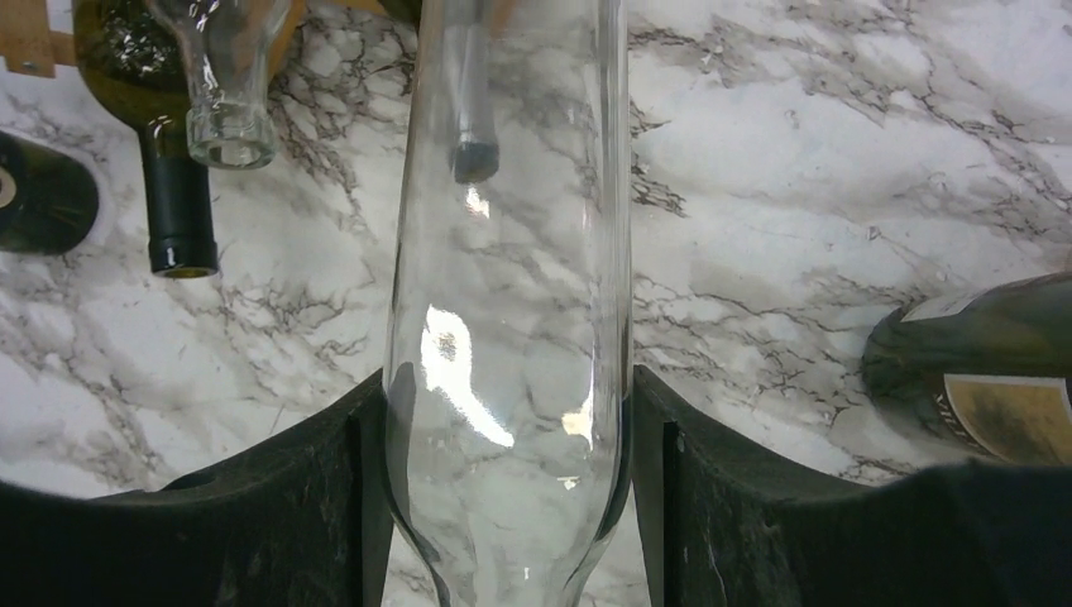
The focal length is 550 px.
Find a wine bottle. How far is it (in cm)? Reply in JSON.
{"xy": [49, 202], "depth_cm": 34.6}
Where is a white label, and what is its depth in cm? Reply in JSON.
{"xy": [943, 306], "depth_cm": 23.6}
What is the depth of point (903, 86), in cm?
30.9
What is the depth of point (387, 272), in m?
0.34
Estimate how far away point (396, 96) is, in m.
0.35
